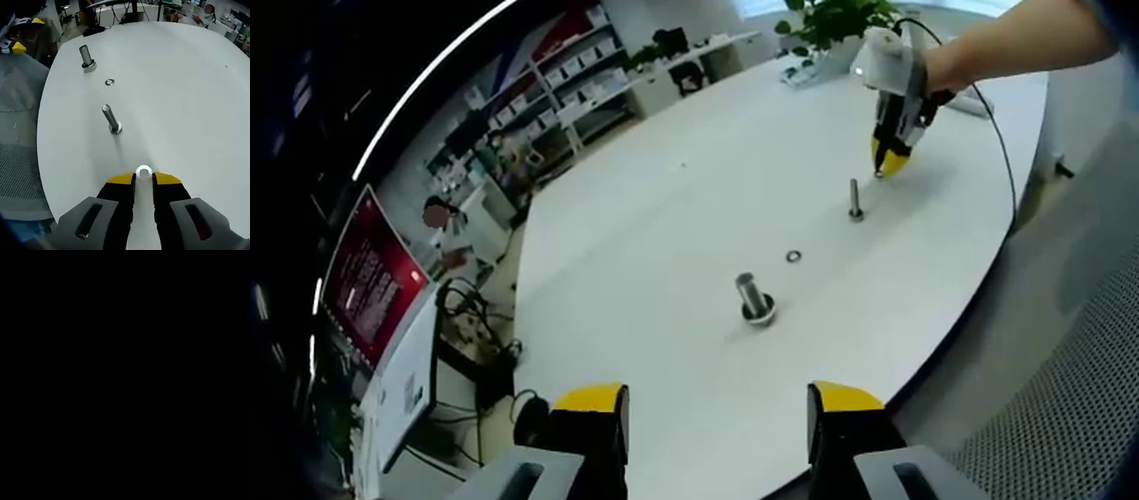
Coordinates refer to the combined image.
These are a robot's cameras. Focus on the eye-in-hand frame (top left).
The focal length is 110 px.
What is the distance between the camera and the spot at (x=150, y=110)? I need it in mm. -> 190 millimetres
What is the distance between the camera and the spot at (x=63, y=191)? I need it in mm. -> 145 millimetres
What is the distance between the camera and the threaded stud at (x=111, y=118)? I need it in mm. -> 138 millimetres
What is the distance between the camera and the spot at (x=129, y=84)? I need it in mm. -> 218 millimetres
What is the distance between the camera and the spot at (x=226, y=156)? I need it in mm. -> 136 millimetres
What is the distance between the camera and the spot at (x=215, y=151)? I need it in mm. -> 145 millimetres
